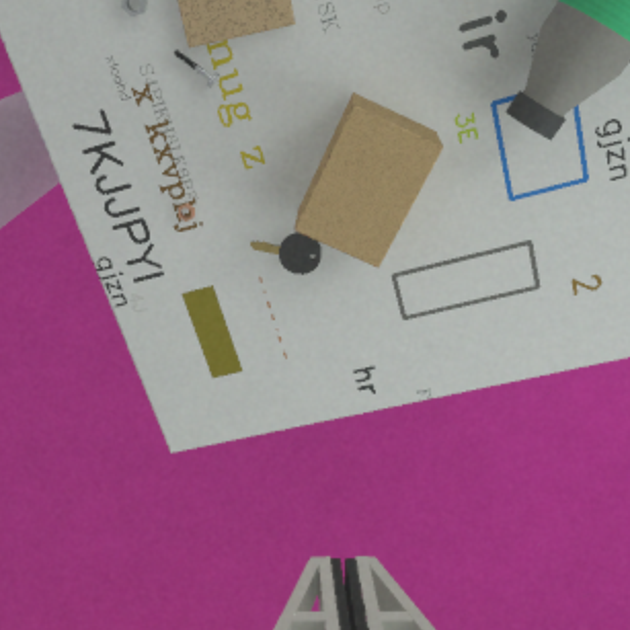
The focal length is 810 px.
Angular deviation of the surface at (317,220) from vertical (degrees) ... 90
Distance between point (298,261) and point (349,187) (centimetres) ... 8
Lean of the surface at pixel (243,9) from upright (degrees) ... 90
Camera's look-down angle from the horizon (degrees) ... 66
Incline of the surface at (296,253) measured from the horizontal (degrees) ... 0
